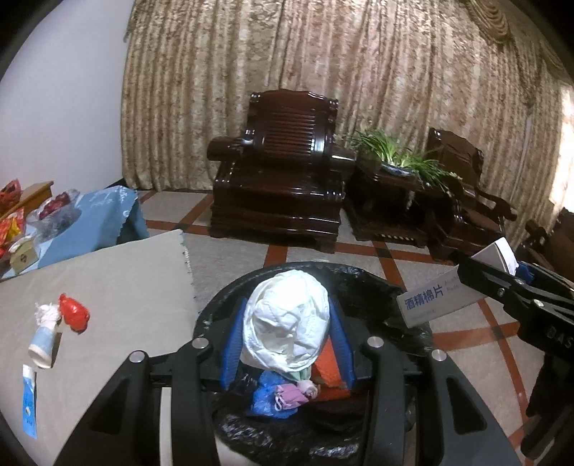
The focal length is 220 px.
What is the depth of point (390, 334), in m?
0.305
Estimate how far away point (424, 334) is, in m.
0.259
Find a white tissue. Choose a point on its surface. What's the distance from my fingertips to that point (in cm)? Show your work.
Where the fingertips would meet: at (286, 301), depth ≈ 13.1 cm
White tissue: at (286, 317), depth ≈ 9.7 cm
Forward = object depth - fingertip depth = 9.7 - 13.1 = -3.4 cm
Right of the fingertips ≈ 0.0 cm
Down from the fingertips ≈ -0.1 cm
Straight-line distance = √(forward² + right² + down²) = √((-3.4)² + 0.0² + (-0.1)²) = 3.4 cm
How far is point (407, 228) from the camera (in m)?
1.509
